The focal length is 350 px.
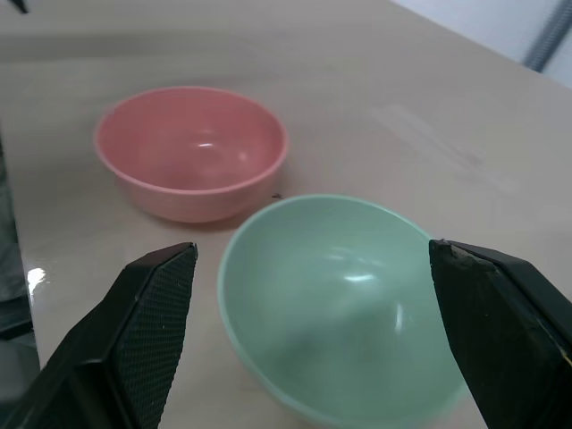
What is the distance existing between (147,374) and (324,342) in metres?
0.158

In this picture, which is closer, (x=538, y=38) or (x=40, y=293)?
(x=40, y=293)

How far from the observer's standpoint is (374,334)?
218 millimetres

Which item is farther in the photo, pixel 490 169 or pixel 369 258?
pixel 490 169

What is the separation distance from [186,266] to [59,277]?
6.87 inches

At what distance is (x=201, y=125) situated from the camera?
294mm

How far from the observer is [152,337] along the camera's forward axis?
0.069 m

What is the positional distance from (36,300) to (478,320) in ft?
0.765

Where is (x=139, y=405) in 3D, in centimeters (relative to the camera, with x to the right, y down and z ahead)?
(-2.6, 3.5, 6.3)

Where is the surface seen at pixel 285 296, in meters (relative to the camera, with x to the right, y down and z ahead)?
(0.003, 0.052, 0.221)

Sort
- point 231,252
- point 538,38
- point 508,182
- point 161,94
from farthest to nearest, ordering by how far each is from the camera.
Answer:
1. point 538,38
2. point 508,182
3. point 161,94
4. point 231,252

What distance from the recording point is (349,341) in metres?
0.213

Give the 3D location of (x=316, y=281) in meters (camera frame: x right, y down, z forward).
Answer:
(0.023, 0.044, 0.230)

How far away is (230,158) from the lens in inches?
11.71

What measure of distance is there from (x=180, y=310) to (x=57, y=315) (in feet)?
0.533

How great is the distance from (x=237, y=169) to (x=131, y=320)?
240 millimetres

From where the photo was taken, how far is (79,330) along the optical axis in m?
0.061

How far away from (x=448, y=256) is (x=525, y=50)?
0.900m

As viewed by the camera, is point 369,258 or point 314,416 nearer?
point 314,416

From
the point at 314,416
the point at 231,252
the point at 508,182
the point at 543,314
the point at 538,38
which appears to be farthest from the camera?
the point at 538,38

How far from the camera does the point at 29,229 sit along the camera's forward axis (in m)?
0.242

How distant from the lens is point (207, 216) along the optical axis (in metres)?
0.233

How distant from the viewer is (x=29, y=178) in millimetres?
273
